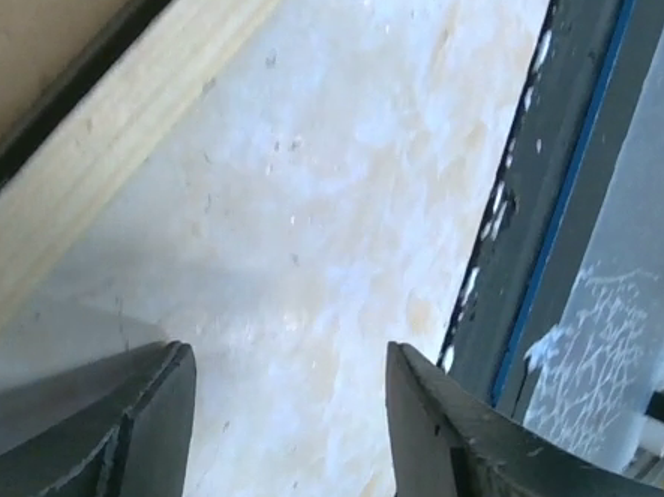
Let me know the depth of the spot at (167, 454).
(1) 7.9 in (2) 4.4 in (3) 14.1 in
(2)
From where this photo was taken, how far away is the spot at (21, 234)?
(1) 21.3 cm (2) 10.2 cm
(2)
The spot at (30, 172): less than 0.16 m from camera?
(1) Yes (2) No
(1)
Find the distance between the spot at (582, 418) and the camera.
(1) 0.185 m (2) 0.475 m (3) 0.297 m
(2)
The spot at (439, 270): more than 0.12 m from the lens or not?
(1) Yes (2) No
(1)
